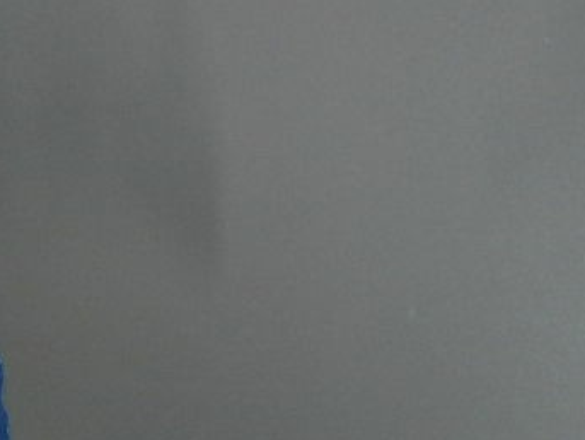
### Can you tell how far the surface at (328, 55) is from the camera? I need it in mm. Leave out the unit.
252

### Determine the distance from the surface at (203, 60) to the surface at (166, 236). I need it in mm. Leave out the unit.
59

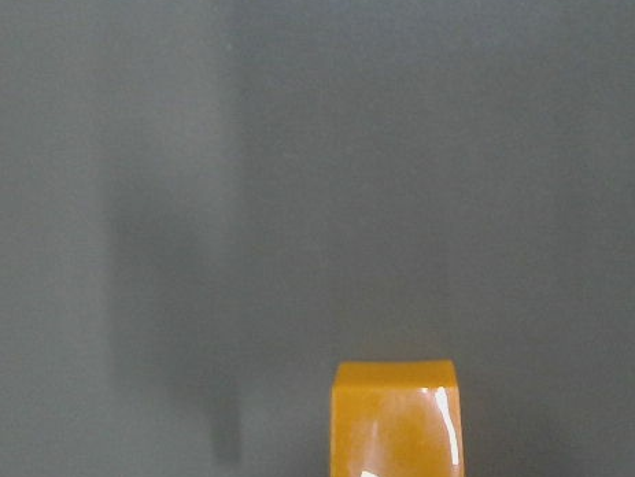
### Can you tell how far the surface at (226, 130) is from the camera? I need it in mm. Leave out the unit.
171

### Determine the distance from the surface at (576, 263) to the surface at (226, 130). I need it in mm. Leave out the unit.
99

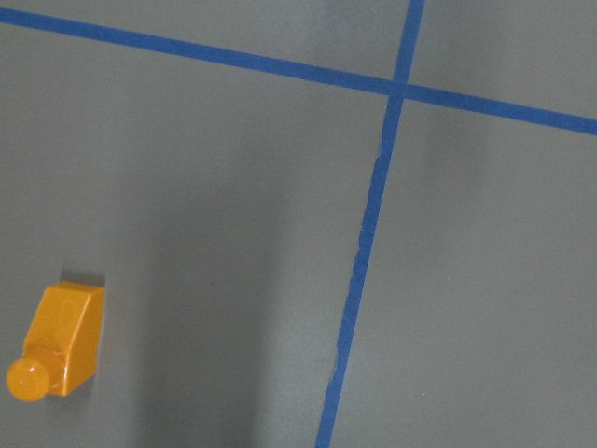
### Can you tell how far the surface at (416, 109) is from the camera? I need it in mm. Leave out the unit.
290

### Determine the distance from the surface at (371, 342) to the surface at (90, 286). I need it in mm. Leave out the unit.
200

